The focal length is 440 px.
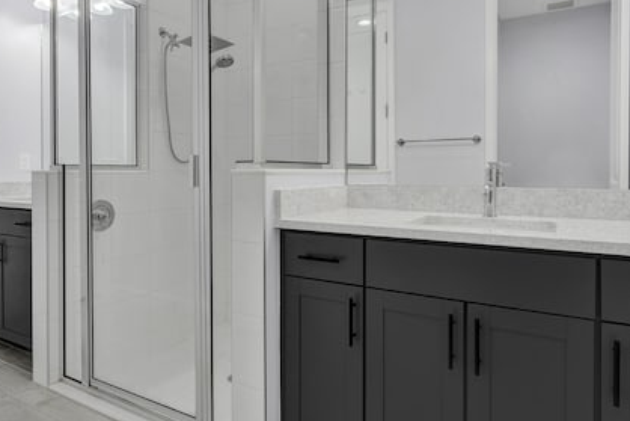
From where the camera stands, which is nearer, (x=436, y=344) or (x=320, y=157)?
(x=436, y=344)

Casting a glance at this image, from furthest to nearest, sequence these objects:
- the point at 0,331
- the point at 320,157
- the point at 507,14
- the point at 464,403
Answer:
1. the point at 0,331
2. the point at 320,157
3. the point at 507,14
4. the point at 464,403

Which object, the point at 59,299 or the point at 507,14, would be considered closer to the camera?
the point at 507,14

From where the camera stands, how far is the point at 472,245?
49.7 inches

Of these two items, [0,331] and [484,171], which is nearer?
[484,171]

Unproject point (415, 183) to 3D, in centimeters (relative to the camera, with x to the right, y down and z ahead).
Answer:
(44, -12, 192)

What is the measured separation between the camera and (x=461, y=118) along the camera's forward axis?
5.90ft

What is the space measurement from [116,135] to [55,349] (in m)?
1.15

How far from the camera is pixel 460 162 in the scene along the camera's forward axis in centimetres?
181

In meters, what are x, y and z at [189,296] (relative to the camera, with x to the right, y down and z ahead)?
(-0.52, 0.35, 1.84)

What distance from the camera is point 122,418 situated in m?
2.01

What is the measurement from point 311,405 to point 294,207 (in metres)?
0.69

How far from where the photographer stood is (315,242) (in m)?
1.54

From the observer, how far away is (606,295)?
1.11 meters

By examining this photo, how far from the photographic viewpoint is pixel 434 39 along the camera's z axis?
1.82m

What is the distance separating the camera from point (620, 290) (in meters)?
1.09

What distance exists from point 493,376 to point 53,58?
2.41 metres

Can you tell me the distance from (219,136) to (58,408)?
4.87 ft

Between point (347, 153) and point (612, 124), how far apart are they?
1.05 metres

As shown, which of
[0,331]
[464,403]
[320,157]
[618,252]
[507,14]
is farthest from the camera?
[0,331]

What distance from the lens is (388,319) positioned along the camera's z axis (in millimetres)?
1416

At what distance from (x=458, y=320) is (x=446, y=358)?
0.40ft

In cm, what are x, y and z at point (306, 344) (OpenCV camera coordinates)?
(-3, 46, 158)
